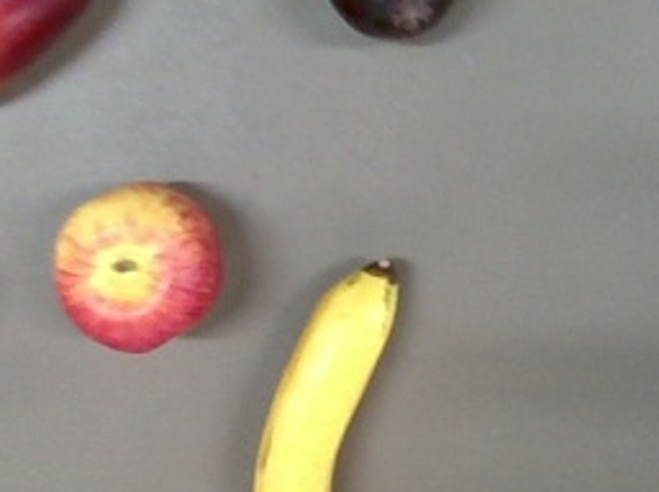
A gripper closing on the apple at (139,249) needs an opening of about 7 centimetres.
